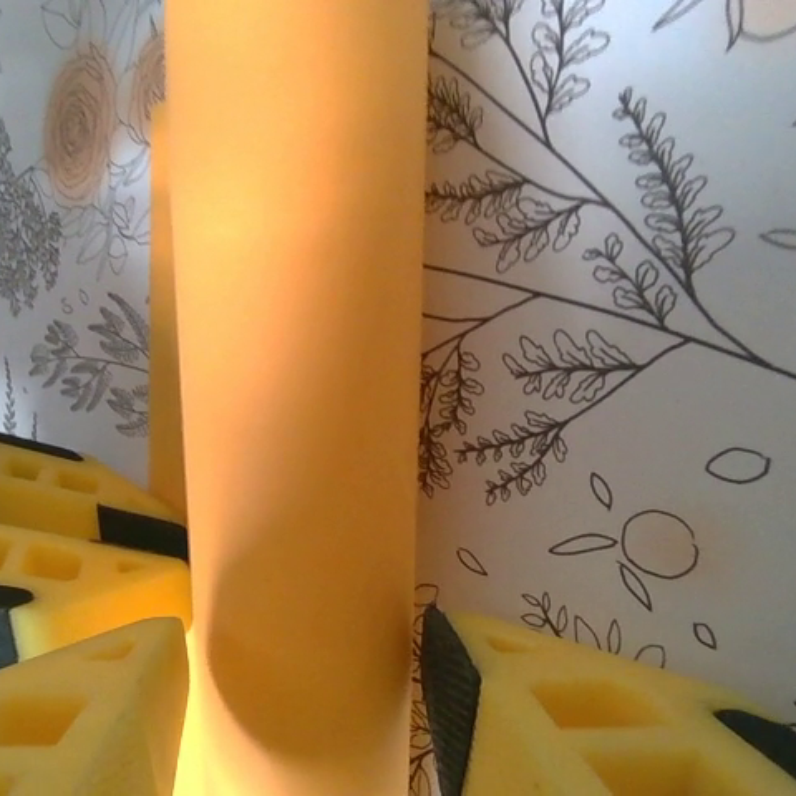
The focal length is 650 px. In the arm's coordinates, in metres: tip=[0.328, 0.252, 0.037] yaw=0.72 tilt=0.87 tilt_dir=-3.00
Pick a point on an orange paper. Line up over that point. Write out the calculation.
Orange paper: at (294, 98)
Going straight down, the gripper lands at: (310, 644)
Error right in the image ≈ 0.008 m, after correcting for the viewing angle (in raw pixels, the point is left of the landing spot)
Error up in the image ≈ 0.073 m
Image right, in the arm's axes = (cos(yaw), sin(yaw)) = (cos(0.72), sin(0.72)) = (0.752, 0.659)
Image up, in the arm's axes = (-sin(yaw), cos(yaw)) = (-0.659, 0.752)
Move = error right × image right + error up × image up = 0.008 × (0.752, 0.659) + 0.073 × (-0.659, 0.752) = (-0.042, 0.060) m
New position = tip + move = (0.328, 0.252) + (-0.042, 0.060) = (0.286, 0.312) m
Distance to move = √((-0.042)² + 0.060²) = 0.073 m
Already lined up (within 0.02 m)? 0.073 ≥ 0.02, so no
